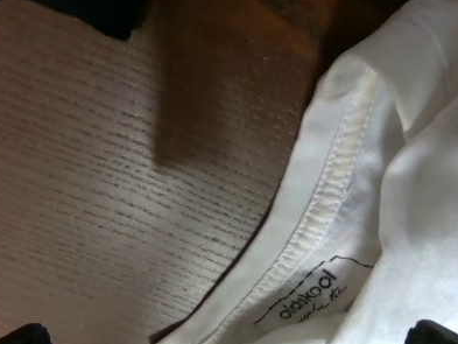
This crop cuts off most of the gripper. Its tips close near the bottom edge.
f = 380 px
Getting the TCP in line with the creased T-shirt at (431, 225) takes 6.1 cm to the right and 1.8 cm up.
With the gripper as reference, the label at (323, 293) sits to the right.
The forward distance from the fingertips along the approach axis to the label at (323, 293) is 5.2 cm.
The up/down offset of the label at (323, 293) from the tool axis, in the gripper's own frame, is 2.6 cm down.
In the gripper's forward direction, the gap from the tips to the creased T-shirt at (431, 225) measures 2.7 cm.
